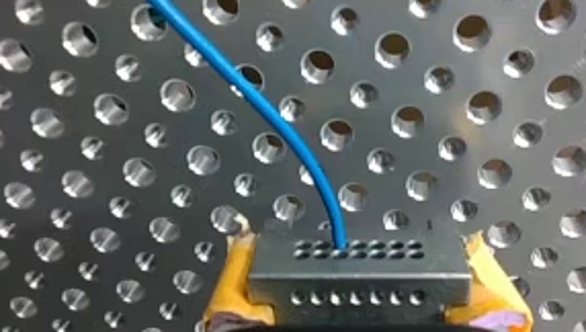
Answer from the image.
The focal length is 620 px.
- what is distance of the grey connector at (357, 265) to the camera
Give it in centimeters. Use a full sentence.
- From the lens, the grey connector at (357, 265) is about 12.3 centimeters away.
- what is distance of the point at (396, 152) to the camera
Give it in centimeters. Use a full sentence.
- From the lens, the point at (396, 152) is about 16.9 centimeters away.
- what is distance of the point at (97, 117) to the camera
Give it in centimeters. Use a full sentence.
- From the lens, the point at (97, 117) is about 18.0 centimeters away.
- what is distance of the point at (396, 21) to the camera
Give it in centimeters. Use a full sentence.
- From the lens, the point at (396, 21) is about 15.4 centimeters away.
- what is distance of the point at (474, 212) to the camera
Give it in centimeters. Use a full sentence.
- From the lens, the point at (474, 212) is about 17.6 centimeters away.
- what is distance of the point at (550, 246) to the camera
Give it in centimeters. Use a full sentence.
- From the lens, the point at (550, 246) is about 17.5 centimeters away.
